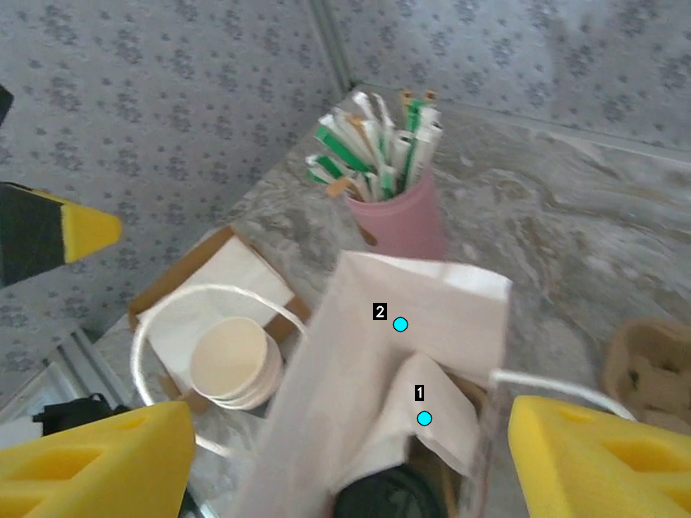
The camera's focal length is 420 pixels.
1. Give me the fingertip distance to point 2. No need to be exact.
Approximately 268 millimetres.
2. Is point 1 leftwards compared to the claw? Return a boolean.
False
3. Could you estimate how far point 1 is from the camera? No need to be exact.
Approximately 325 millimetres.
